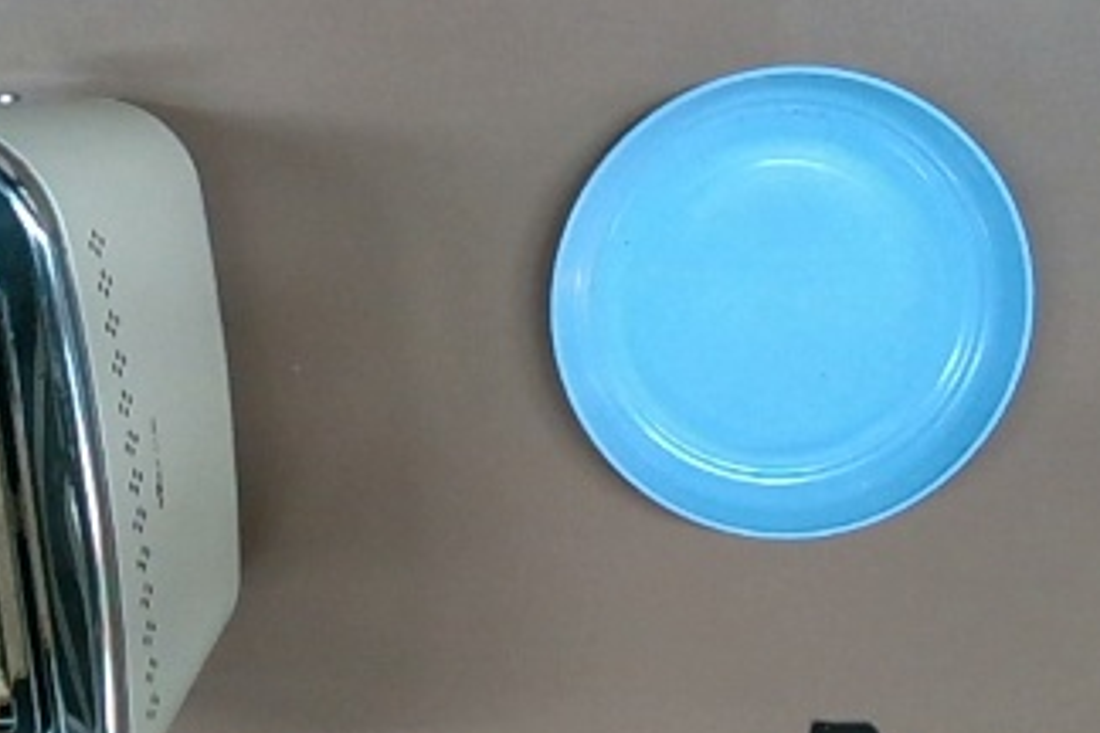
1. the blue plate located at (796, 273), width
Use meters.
Somewhere near 0.200 meters.
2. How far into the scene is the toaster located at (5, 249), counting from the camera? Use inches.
Depth: 15.1 inches.
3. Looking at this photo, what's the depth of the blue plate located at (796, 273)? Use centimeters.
55.8 centimeters from the camera.
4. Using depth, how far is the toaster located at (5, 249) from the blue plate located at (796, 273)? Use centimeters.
About 32.0 centimeters apart.
